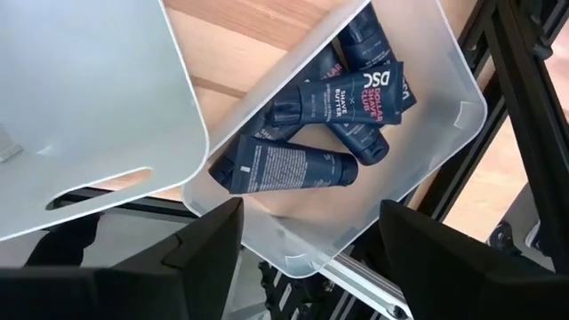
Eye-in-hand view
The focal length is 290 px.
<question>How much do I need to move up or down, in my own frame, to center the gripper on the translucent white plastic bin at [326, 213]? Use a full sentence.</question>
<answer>The up/down offset of the translucent white plastic bin at [326, 213] from the tool axis, in the end effector's frame, is 9.3 centimeters down.</answer>
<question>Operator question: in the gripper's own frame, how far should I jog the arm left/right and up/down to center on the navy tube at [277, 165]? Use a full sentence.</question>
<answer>In the gripper's own frame, pointing the fingers straight at the navy tube at [277, 165] calls for a shift of 1.6 centimeters left and 2.2 centimeters down.</answer>
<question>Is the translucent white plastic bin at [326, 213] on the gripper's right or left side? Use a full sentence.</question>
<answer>With respect to the fingers, the translucent white plastic bin at [326, 213] is located on the right.</answer>
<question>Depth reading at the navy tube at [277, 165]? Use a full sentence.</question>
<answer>The distance from the camera to the navy tube at [277, 165] is 21.3 centimeters.</answer>
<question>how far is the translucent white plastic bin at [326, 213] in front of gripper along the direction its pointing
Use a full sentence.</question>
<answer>The axial distance from the jaws to the translucent white plastic bin at [326, 213] is 15.3 centimeters.</answer>
